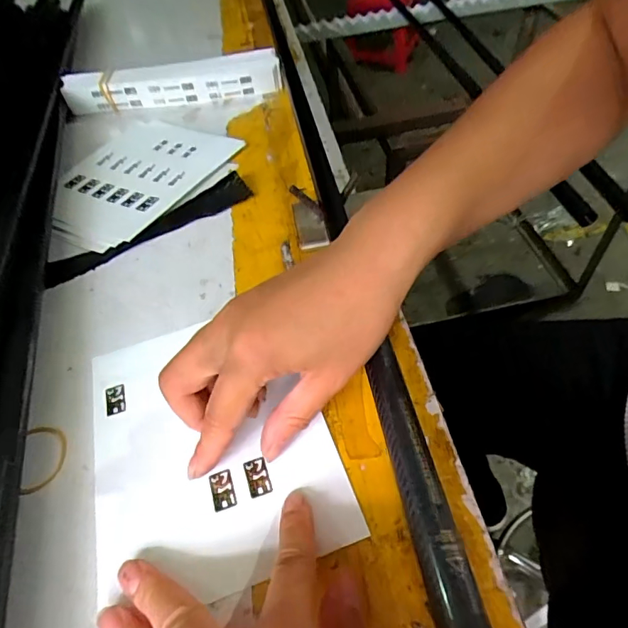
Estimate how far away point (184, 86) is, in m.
0.507
